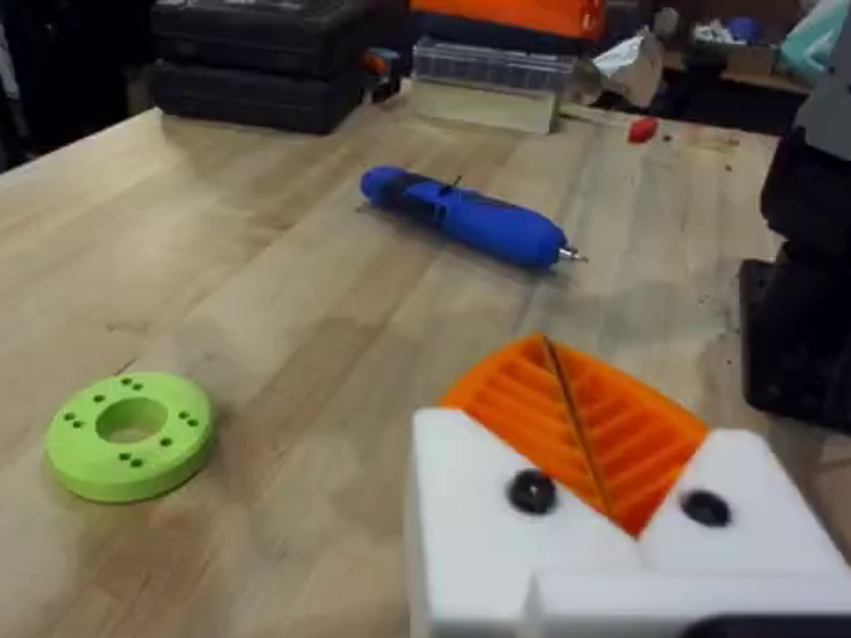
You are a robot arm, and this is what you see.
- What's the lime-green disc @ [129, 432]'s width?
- 8.7cm
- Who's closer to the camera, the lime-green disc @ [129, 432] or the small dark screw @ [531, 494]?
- The small dark screw
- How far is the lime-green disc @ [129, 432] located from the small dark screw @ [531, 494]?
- 30.9cm
